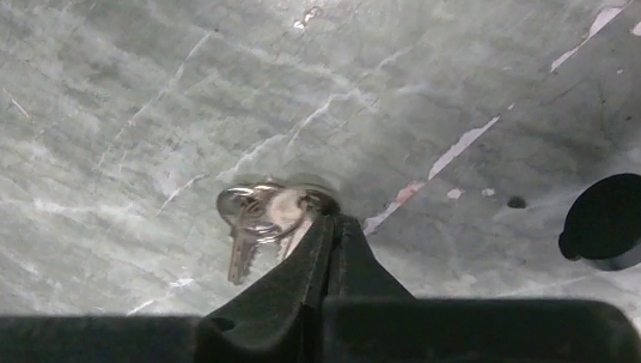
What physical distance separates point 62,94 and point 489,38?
0.118m

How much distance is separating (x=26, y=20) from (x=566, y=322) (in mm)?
150

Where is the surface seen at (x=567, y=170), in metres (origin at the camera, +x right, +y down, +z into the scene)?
(0.061, -0.003, 0.124)

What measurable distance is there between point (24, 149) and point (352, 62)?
4.42 inches

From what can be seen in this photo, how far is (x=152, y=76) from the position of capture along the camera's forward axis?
5.49 inches

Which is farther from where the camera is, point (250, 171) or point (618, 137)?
point (250, 171)

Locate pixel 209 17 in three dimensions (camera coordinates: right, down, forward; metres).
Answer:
(-0.026, -0.039, 0.125)

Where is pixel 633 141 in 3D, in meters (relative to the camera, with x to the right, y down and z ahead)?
(0.073, -0.009, 0.115)

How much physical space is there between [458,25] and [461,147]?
1.24 inches

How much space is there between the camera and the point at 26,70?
0.150 metres

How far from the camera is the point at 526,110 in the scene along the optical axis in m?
0.118

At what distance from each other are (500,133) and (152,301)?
144 millimetres

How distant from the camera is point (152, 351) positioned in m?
0.033

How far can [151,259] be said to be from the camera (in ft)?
0.610

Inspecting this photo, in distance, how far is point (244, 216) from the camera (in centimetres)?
16.0

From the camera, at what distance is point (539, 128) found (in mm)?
120

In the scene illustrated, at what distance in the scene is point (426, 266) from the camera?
0.509 ft

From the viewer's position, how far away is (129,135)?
0.507ft

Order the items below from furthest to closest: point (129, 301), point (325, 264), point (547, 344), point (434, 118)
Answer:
point (129, 301) → point (434, 118) → point (325, 264) → point (547, 344)

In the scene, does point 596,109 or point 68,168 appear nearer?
point 596,109

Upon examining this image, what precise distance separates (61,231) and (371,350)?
18.3cm

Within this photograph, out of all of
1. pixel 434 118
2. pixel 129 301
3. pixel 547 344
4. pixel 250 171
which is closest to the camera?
pixel 547 344

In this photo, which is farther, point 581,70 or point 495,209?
point 495,209
